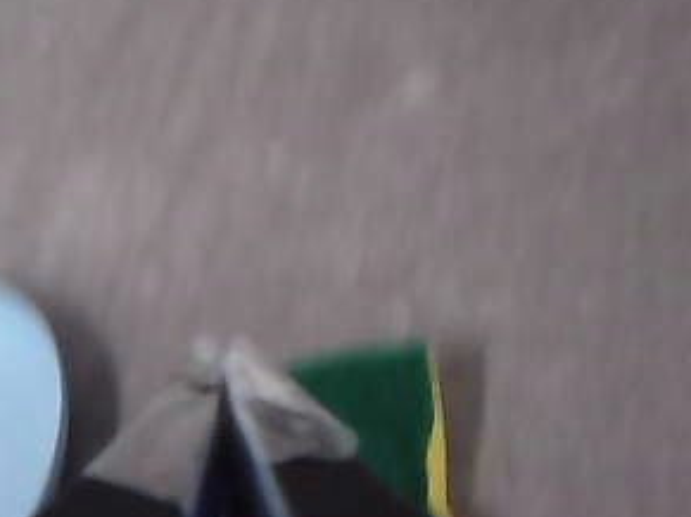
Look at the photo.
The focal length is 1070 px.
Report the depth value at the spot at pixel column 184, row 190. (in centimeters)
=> Estimated at 52.2 cm.
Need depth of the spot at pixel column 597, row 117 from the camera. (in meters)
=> It's 0.448 m away.
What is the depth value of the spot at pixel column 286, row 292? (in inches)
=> The spot at pixel column 286, row 292 sits about 18.0 in away.
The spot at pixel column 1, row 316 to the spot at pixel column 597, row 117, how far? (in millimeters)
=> approx 275 mm
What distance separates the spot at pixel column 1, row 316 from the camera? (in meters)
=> Looks like 0.482 m.
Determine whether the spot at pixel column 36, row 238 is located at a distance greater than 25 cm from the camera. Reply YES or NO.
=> YES
